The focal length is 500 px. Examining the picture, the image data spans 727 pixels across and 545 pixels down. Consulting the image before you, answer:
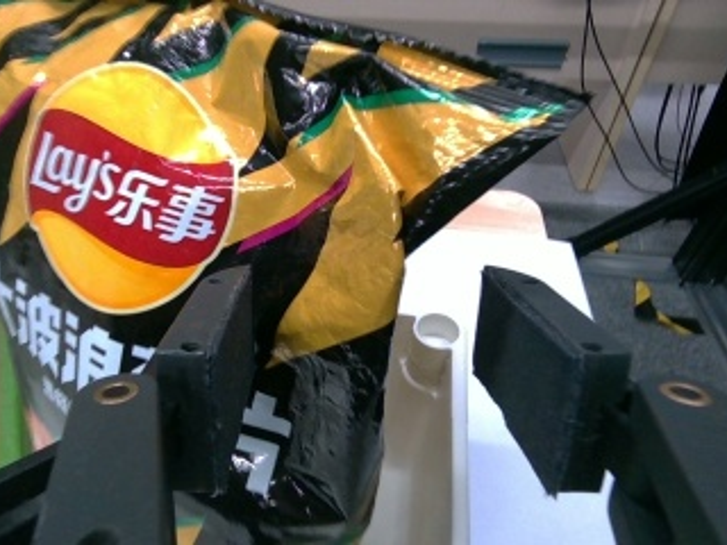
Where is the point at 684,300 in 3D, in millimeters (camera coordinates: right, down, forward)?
(735, 66, 1191)

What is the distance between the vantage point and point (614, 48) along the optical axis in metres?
1.171

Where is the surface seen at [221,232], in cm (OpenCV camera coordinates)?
(-2.9, -0.8, 9.8)

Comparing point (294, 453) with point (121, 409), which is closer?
point (121, 409)

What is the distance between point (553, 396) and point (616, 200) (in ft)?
5.131

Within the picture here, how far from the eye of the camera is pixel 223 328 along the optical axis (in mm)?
72

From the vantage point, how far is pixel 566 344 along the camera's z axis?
0.073 meters

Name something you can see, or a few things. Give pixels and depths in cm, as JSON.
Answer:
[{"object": "small white post", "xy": [435, 341], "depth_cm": 18.4}, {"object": "chips bag", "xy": [187, 171], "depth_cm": 10.7}]

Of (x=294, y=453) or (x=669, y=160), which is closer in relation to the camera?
(x=294, y=453)

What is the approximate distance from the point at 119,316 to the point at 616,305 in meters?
1.248

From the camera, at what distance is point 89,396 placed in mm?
60

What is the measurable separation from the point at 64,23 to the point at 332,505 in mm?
137

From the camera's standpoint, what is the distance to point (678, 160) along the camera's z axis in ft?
4.570

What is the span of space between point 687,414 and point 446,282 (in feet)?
0.845

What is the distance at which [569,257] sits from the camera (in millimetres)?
338

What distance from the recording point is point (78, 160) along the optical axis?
0.365 ft

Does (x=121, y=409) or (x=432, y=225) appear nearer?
(x=121, y=409)

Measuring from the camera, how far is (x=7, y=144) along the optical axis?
11.9cm
